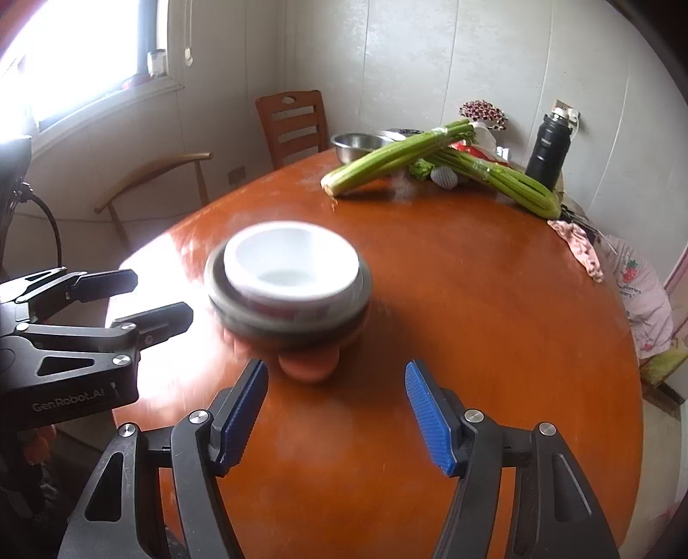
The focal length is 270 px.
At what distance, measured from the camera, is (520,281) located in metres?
0.326

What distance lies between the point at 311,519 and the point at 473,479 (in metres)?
0.156

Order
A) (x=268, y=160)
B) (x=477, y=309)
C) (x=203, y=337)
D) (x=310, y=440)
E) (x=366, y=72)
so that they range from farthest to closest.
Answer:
(x=268, y=160)
(x=366, y=72)
(x=477, y=309)
(x=203, y=337)
(x=310, y=440)

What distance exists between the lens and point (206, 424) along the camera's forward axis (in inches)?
2.78

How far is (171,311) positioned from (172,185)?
1.036 metres

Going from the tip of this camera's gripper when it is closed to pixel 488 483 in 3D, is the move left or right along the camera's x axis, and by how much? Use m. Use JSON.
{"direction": "right", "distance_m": 0.036}

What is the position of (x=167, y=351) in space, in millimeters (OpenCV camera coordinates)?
(-173, 58, 225)

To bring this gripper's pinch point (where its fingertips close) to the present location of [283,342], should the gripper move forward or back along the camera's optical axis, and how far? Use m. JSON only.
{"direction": "forward", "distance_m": 0.062}

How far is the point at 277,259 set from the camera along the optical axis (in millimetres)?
230

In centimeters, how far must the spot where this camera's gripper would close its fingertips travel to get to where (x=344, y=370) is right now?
10.3

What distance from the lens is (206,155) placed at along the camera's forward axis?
0.781m

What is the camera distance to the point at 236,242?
203mm

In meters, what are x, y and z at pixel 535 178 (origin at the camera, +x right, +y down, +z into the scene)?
(0.530, -0.312, 0.522)

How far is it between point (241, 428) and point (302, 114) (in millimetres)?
1315

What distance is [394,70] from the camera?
0.829 metres

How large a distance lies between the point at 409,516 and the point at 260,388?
6.08 inches

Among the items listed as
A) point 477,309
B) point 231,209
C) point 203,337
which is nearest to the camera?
point 203,337

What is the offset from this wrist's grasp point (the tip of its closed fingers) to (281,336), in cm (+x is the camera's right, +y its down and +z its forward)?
(-4.2, -0.7, 5.6)

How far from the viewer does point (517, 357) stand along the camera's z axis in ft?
0.784

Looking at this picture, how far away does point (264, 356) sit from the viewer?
0.760 feet

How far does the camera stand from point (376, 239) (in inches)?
14.39

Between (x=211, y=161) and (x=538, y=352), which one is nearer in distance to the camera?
(x=538, y=352)

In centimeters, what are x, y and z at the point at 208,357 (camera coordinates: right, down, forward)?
(-12.4, 6.0, 22.6)

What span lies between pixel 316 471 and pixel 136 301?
0.288m

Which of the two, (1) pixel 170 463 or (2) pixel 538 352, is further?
(2) pixel 538 352

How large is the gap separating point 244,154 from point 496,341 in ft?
4.413

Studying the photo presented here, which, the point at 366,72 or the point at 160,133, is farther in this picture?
the point at 366,72
